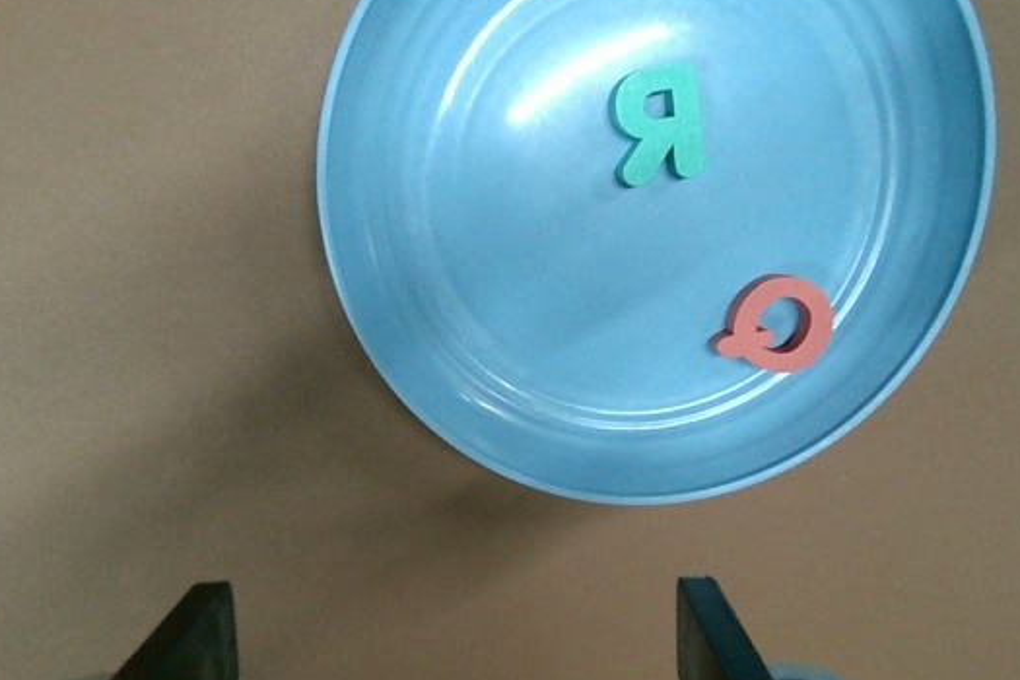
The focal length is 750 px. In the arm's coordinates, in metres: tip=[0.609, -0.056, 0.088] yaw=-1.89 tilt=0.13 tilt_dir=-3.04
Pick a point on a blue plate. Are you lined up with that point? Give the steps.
Blue plate: at (465, 408)
Going straight down, the gripper lands at: (457, 463)
Offset right in the image ~ 0.003 m
Offset up in the image ~ 0.015 m
Image right, in the arm's axes = (cos(yaw), sin(yaw)) = (cos(-1.89), sin(-1.89)) = (-0.314, -0.949)
Image up, in the arm's axes = (-sin(yaw), cos(yaw)) = (0.949, -0.314)
Move = offset right * image right + offset up * image up = 0.003 * (-0.314, -0.949) + 0.015 * (0.949, -0.314) = (0.013, -0.008) m
Goal = tip + move = (0.609, -0.056) + (0.013, -0.008) = (0.622, -0.064) m
Distance to move = sqrt(0.013**2 + (-0.008)**2) = 0.015 m
Lined up (within 0.02 m)? 0.015 < 0.02, so yes
